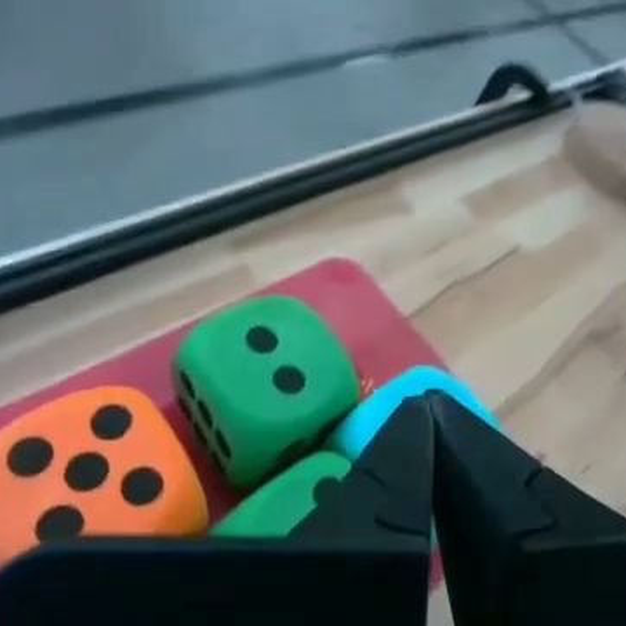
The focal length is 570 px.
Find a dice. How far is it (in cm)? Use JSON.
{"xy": [263, 371], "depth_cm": 28.7}
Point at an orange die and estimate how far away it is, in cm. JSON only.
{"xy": [82, 470], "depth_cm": 23.3}
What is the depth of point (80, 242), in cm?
37.0
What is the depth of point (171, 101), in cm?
179.6
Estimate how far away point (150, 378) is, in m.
0.35
